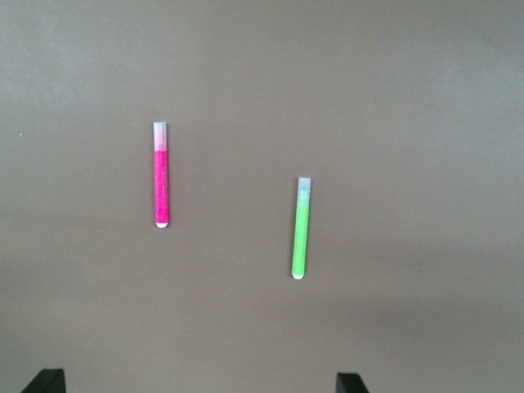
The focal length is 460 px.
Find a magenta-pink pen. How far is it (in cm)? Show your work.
Location: (159, 126)
Edge pixels: (161, 122), (161, 227)
Size in pixels = 227 - 122 = 105 px
Actual size ≈ 13.3 cm
Depth = focal length * actual size / size in pixels = 460 * 13.3 / 105 = 58.3 cm
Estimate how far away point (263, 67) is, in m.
0.565
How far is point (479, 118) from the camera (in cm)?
57.3
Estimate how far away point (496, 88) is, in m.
0.567
